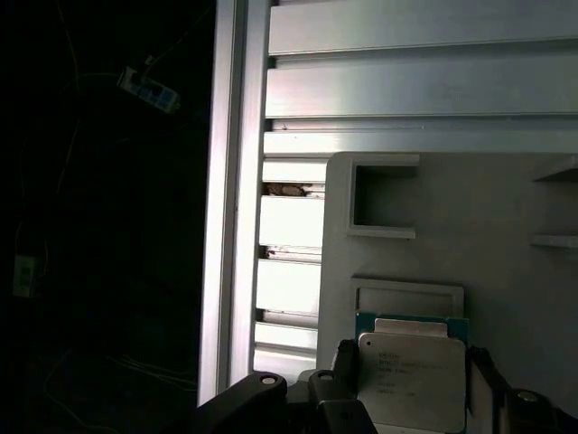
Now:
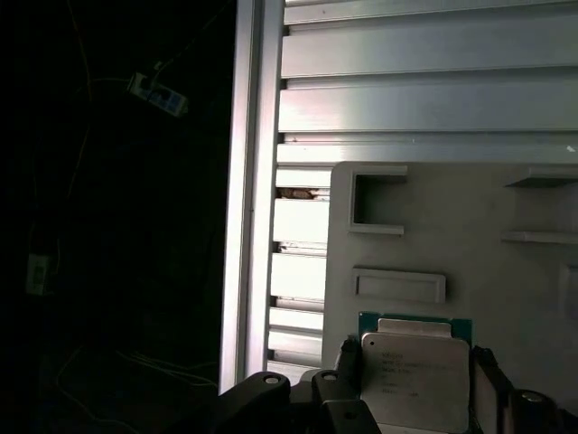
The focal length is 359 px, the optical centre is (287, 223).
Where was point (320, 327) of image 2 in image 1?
[311, 345]
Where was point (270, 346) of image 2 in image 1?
[255, 367]
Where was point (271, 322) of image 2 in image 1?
[257, 339]
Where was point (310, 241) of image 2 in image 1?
[302, 246]
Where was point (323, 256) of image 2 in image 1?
[317, 263]
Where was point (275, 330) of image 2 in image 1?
[262, 348]
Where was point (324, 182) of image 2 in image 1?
[319, 176]
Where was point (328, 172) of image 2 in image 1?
[323, 164]
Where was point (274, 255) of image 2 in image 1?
[260, 261]
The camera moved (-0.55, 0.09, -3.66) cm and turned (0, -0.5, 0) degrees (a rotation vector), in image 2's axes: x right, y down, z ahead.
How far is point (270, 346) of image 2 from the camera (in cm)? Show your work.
In image 1: (255, 367)
Lens distortion: small
Corrected for the turn = (255, 367) rotated by (0, 0.5, 0) degrees = (258, 367)
Disparity in y = 367 - 346 = 21 px
Pixels from centre = 367 - 223 = 144 px
Depth = (focal length * move down - pixels from centre * move ahead) / disparity = (359 * 0.09 - 144 * (-3.66)) / 21 = (32.31 - (-527.04)) / 21 = 559.35 / 21 = 26.6 cm
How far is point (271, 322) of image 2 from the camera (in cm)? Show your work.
In image 1: (257, 339)
Lens distortion: small
Corrected for the turn = (257, 339) rotated by (0, 0.5, 0) degrees = (260, 339)
Disparity in y = 339 - 322 = 17 px
Pixels from centre = 339 - 223 = 116 px
Depth = (focal length * move down - pixels from centre * move ahead) / disparity = (359 * 0.09 - 116 * (-3.66)) / 17 = (32.31 - (-424.56)) / 17 = 456.87 / 17 = 26.9 cm
